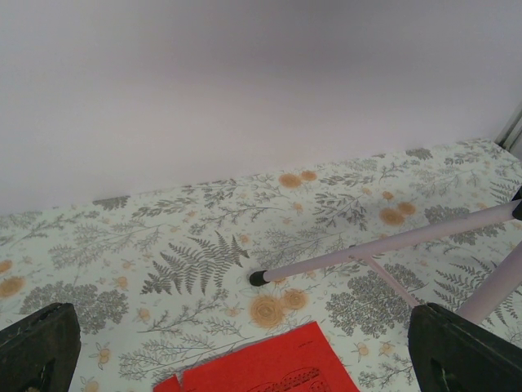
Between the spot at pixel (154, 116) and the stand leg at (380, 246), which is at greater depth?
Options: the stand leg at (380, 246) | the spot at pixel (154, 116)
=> the spot at pixel (154, 116)
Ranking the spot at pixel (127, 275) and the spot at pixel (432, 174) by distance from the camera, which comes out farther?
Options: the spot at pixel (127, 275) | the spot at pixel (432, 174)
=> the spot at pixel (432, 174)
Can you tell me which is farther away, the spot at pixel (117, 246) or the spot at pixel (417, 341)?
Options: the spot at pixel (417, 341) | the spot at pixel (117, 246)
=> the spot at pixel (117, 246)
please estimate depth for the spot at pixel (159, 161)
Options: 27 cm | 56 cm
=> 56 cm
